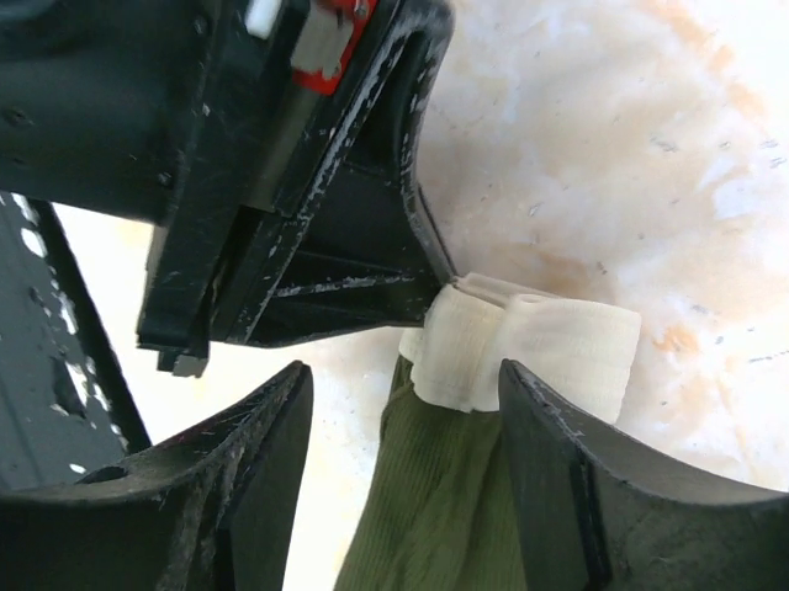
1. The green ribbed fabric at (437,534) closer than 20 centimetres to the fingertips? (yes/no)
yes
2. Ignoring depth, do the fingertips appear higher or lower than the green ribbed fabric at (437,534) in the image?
higher
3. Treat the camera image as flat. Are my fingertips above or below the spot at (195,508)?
above
